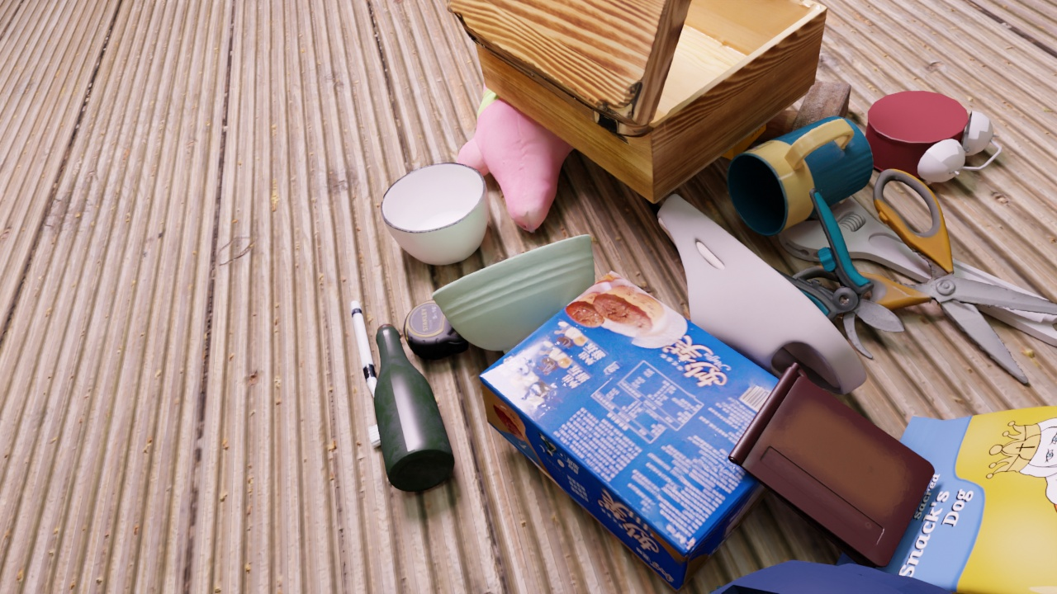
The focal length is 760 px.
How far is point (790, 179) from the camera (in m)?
0.656
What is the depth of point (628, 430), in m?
0.546
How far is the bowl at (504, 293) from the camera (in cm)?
67.7
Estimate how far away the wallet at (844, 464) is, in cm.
50.9
